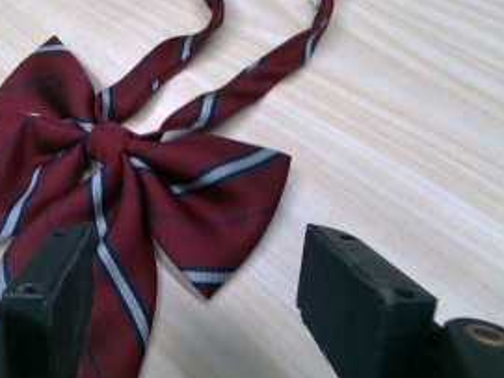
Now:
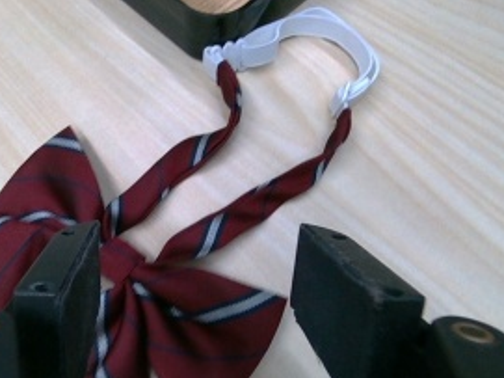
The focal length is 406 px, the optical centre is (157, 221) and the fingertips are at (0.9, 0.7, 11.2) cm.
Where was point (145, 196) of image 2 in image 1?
[135, 87]
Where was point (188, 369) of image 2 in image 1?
[194, 236]
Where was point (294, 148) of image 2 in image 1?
[280, 37]
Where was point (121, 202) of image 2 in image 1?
[111, 93]
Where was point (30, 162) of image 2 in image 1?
[17, 72]
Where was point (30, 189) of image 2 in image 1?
[18, 94]
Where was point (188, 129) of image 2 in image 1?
[171, 33]
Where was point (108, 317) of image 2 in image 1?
[106, 195]
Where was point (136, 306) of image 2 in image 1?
[135, 177]
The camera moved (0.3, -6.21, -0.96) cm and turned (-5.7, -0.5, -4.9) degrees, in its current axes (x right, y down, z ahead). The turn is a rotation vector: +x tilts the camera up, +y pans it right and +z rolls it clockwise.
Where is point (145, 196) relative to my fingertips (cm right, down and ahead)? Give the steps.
In image 1: (135, 87)
Lens distortion: small
Without the rotation = (135, 87) rotated by (5.7, 0.5, 4.9) degrees = (152, 39)
Shift in y = 39 - 196 = -157 px
Pixels from centre = 39 - 221 = -182 px
Depth = (focal length · move down - pixels from centre · move ahead) / shift = (406 · (-6.21) - (-182) · (-0.96)) / (-157) = (-2521.26 - 174.72) / (-157) = -2695.98 / (-157) = 17.2 cm
Right of the camera = (x - centre x) · depth / focal length = (145 - 157) · 17.2 / 406 = -0.5 cm
Down from the camera = (y - centre y) · depth / focal length = (196 - 221) · 17.2 / 406 = -1.1 cm
Offset = (right, down, depth) - fingertips = (-0.5, -1.1, 17.2) - (0.9, 0.7, 11.2) = (-1.4, -1.8, 6.0) cm
Between the fingers? no
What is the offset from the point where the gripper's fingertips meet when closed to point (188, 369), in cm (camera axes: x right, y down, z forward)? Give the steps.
In image 1: (194, 236)
Lens distortion: small
Without the rotation = (194, 236) rotated by (5.7, 0.5, 4.9) degrees = (198, 199)
Shift in y = 199 - 369 = -170 px
Pixels from centre = 199 - 221 = -22 px
Depth = (focal length · move down - pixels from centre · move ahead) / shift = (406 · (-6.21) - (-22) · (-0.96)) / (-170) = (-2521.26 - 21.12) / (-170) = -2542.38 / (-170) = 15.0 cm
Right of the camera = (x - centre x) · depth / focal length = (188 - 157) · 15.0 / 406 = 1.1 cm
Down from the camera = (y - centre y) · depth / focal length = (369 - 221) · 15.0 / 406 = 5.5 cm
Offset = (right, down, depth) - fingertips = (1.1, 5.5, 15.0) - (0.9, 0.7, 11.2) = (0.2, 4.8, 3.8) cm
Between the fingers? no
